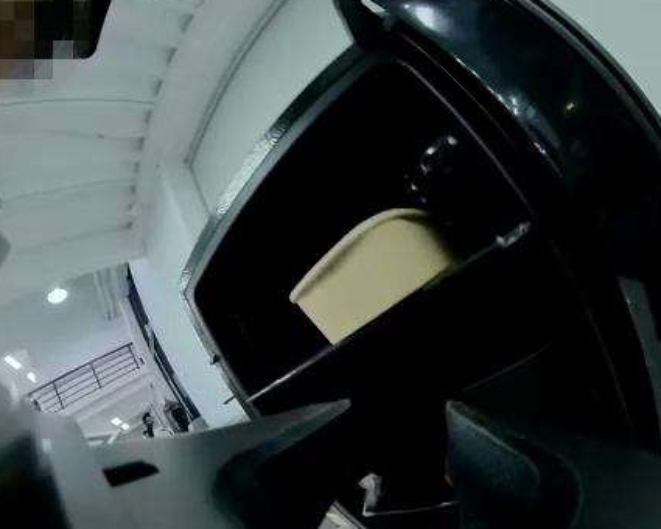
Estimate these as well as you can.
The camera's distance to pixel 187,372 is greater than its distance to pixel 251,87 by 4.1 ft.
A straight line from pixel 251,87 to pixel 321,83 would be 5.0 ft long.
The scene depth at pixel 201,210 is 5.6 ft.
